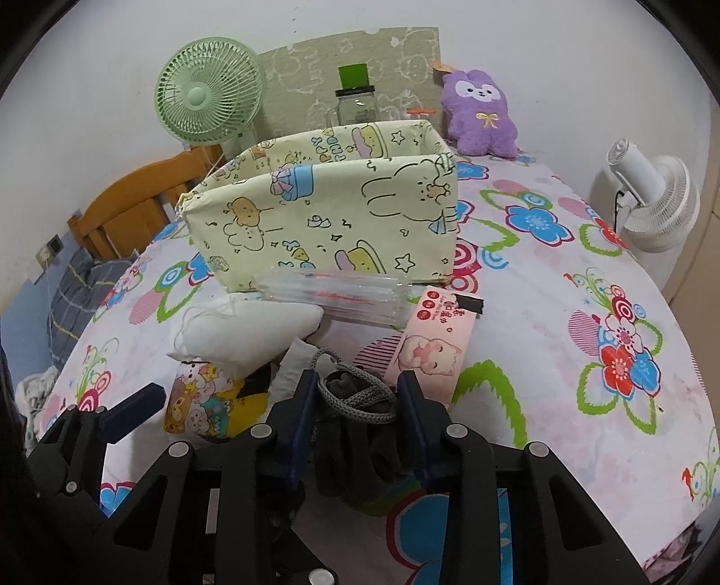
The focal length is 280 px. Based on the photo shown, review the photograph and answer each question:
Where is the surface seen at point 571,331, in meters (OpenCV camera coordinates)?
(0.148, 0.016, 0.150)

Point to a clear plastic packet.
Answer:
(333, 293)

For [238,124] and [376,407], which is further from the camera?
[238,124]

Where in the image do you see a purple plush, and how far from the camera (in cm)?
(479, 115), 37.1 cm

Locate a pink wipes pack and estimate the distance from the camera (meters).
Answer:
[437, 338], 0.157 meters

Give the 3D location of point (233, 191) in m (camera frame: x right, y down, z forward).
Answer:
(-0.079, -0.074, 0.153)

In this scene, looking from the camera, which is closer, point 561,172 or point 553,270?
point 553,270

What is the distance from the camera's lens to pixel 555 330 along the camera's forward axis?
0.154m

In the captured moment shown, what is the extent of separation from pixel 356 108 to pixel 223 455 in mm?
505

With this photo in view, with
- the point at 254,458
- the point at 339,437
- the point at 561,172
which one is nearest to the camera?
the point at 254,458

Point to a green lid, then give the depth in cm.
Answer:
[354,76], 35.3 cm

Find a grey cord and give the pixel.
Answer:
(360,401)

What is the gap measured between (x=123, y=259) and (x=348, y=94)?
0.957 metres

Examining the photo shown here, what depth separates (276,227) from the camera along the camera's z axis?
0.577 feet

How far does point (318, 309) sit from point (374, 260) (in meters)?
0.051

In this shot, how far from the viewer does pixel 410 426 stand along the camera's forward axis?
0.282ft

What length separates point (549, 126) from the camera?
1.430 feet

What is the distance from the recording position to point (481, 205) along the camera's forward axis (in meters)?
0.278

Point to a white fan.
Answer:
(653,198)

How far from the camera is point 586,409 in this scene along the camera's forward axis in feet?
0.369

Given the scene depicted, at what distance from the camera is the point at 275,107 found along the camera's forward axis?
0.502 meters

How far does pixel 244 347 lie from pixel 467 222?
23.4 cm

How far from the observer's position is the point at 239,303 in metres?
0.162
